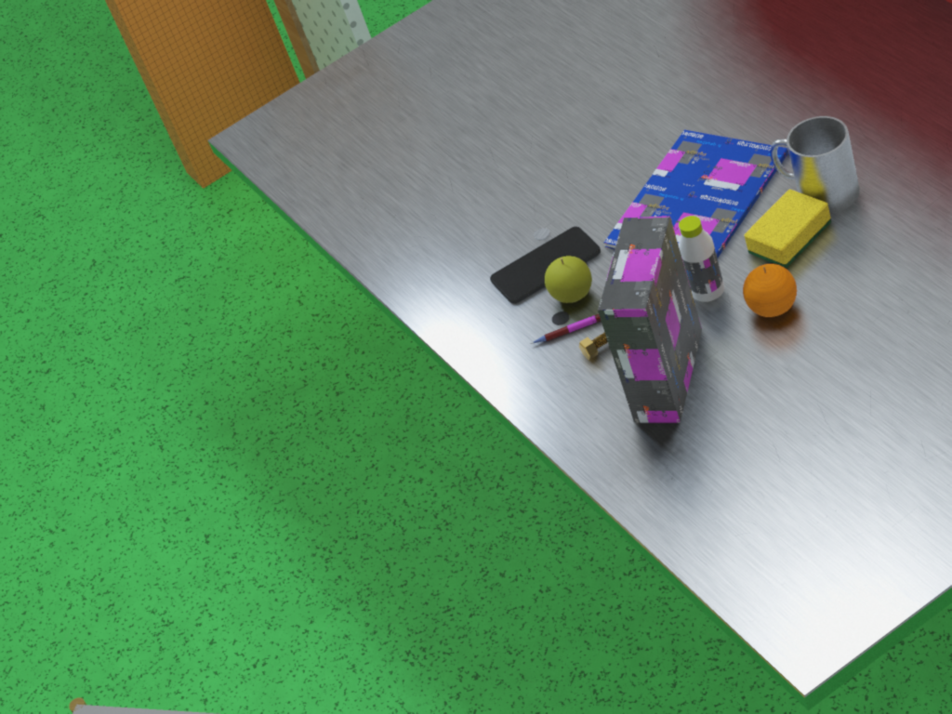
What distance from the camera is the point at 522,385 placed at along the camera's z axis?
3015 mm

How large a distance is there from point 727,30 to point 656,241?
72.9cm

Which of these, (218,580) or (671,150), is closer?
(671,150)

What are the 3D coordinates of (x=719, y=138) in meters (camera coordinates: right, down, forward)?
(0.356, -0.319, 3.250)

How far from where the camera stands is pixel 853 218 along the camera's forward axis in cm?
306.9

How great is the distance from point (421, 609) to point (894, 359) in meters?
1.16

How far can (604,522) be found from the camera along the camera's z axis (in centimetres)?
376.2

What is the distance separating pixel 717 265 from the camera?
3005mm

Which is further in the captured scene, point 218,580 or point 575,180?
point 218,580

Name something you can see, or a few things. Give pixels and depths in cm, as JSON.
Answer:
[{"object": "phone", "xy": [537, 262], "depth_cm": 317.0}, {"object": "box", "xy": [651, 319], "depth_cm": 276.7}]

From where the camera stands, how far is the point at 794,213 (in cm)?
305.6

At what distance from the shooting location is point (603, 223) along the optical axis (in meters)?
3.20

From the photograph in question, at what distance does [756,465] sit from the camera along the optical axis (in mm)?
2802

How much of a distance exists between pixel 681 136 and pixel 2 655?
156.4cm

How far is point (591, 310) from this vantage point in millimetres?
3083

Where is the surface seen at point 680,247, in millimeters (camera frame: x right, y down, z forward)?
(275, -147, 2983)

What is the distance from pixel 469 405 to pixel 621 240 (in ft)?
4.06

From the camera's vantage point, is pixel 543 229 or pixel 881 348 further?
pixel 543 229
